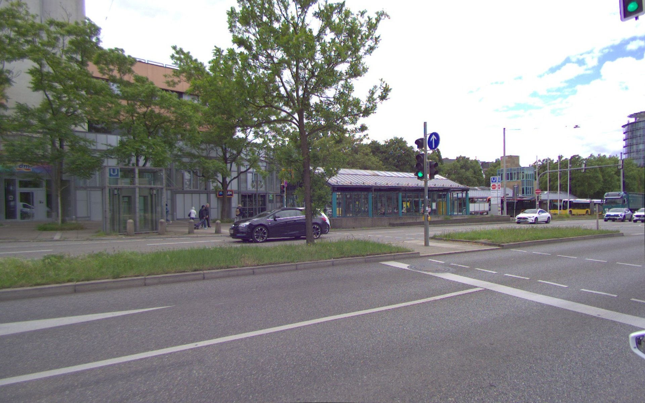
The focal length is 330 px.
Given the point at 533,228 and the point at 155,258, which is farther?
the point at 533,228

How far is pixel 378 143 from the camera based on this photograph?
7688 centimetres

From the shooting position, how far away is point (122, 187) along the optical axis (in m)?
18.0

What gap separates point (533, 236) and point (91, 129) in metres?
38.8

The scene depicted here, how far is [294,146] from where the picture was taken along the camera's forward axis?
30.5 ft

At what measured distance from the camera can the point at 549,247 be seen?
11.1 meters

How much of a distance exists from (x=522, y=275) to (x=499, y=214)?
104ft

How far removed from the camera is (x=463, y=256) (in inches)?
357

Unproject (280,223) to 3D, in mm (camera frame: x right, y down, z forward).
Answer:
(-1970, 809, 14457)

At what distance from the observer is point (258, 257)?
7.39 meters

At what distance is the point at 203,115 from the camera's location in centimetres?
771

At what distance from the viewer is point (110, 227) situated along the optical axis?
17.3 m

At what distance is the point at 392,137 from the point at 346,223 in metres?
52.0

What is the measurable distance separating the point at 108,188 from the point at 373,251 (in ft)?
52.0

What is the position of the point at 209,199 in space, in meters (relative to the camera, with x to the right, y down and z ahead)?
(-11.99, -0.45, 34.46)

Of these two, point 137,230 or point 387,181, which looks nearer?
point 137,230

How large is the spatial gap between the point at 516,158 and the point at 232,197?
200 feet

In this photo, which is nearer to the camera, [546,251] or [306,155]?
[306,155]

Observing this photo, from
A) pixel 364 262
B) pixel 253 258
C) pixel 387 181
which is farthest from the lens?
pixel 387 181

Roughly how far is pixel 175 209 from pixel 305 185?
89.6 feet

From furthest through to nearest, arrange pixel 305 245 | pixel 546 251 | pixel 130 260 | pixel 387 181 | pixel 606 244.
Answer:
pixel 387 181 > pixel 606 244 > pixel 546 251 > pixel 305 245 > pixel 130 260

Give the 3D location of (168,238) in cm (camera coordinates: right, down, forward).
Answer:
(-720, 152, 1524)

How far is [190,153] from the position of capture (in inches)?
1304
